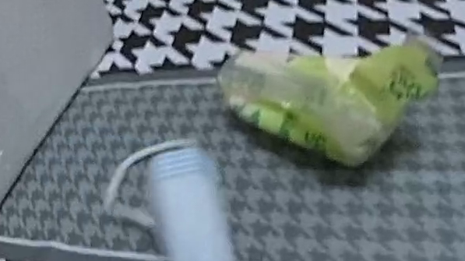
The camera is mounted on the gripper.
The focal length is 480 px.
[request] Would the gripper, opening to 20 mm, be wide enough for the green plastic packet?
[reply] Nope.
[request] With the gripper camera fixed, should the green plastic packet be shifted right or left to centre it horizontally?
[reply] Left.
